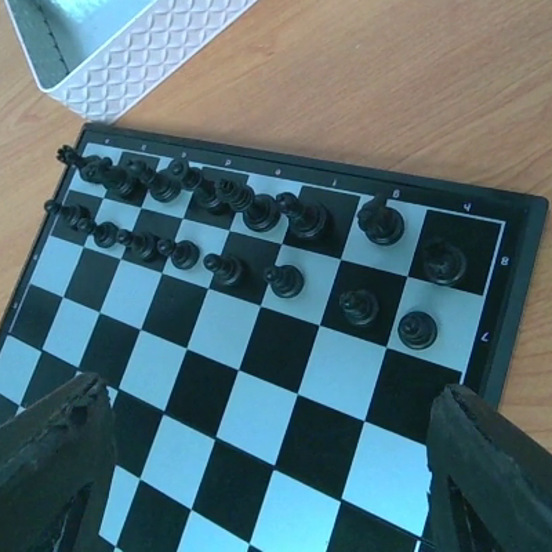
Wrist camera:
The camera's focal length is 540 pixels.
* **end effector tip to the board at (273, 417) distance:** 0.153 m.
